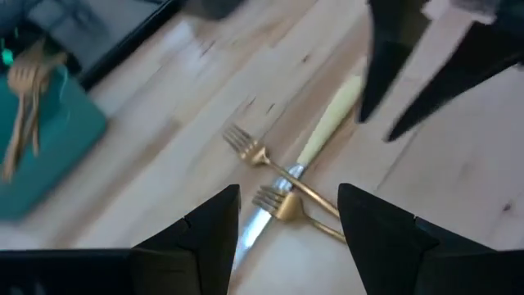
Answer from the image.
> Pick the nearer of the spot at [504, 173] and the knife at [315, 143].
the spot at [504, 173]
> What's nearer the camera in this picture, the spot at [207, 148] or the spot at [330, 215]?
the spot at [330, 215]
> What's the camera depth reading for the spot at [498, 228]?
17.4 cm
